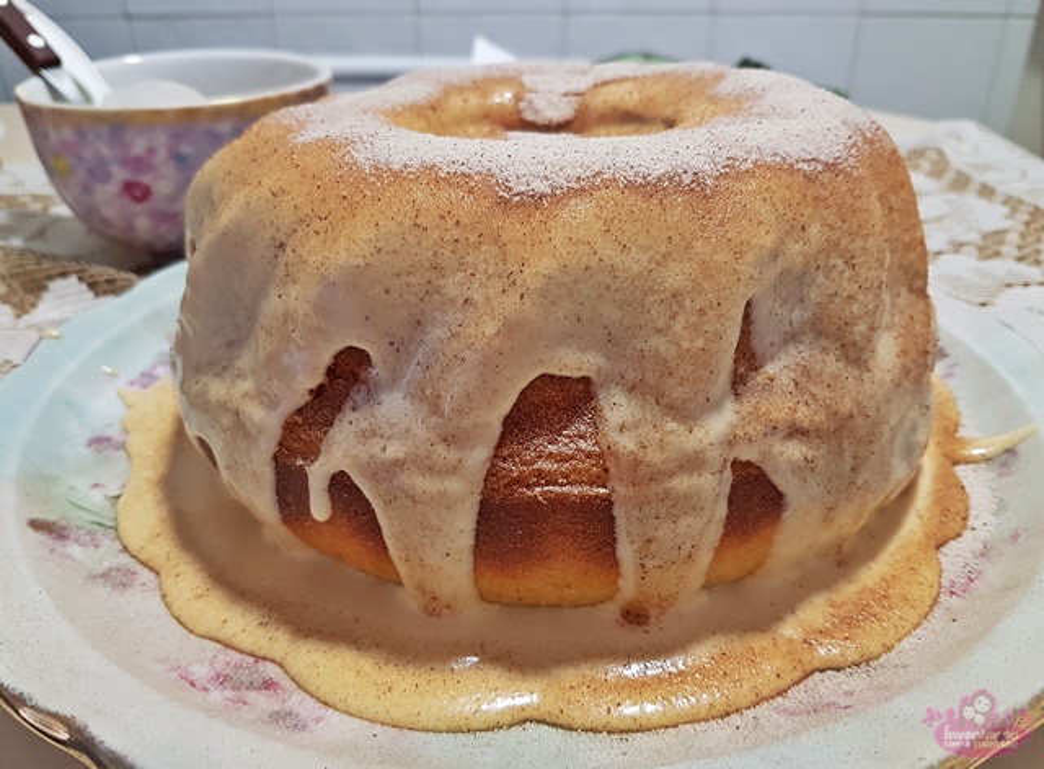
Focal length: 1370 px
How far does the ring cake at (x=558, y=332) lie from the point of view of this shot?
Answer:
0.377 metres
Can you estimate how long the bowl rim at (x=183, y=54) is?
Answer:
0.142 metres
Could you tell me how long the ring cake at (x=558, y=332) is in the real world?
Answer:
0.214 metres
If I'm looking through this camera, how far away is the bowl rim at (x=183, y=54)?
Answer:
0.655 metres
